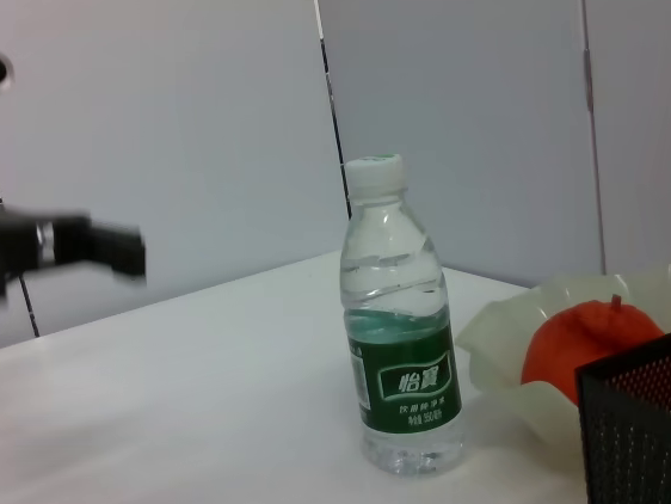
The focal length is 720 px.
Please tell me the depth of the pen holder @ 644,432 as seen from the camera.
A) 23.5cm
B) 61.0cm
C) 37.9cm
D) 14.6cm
A
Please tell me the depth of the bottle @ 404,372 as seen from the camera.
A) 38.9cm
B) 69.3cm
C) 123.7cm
A
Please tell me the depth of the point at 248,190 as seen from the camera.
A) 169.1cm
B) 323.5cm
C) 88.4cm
C
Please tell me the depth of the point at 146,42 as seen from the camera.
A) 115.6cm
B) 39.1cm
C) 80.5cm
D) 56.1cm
C
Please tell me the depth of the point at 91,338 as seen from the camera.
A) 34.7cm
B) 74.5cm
B
